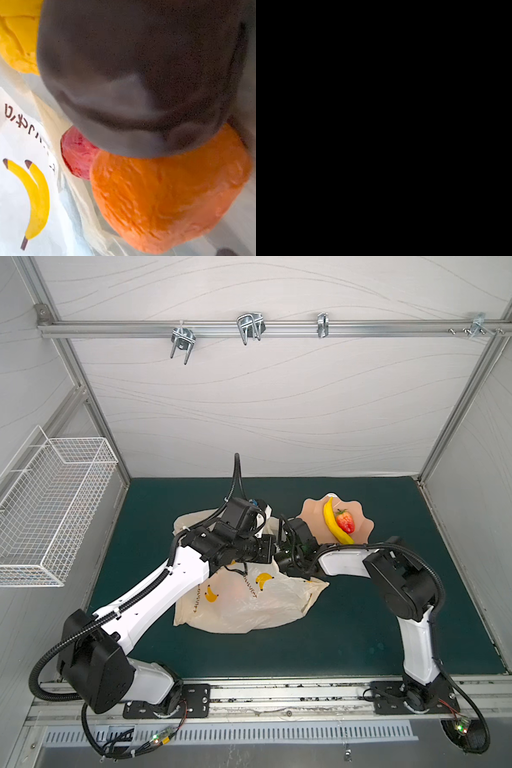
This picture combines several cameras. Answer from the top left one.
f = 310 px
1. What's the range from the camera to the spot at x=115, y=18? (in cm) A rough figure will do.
Depth: 7 cm.
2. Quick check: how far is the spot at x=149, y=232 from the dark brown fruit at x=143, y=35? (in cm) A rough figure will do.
About 7 cm.
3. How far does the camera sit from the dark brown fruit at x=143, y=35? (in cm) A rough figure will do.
Depth: 7 cm.
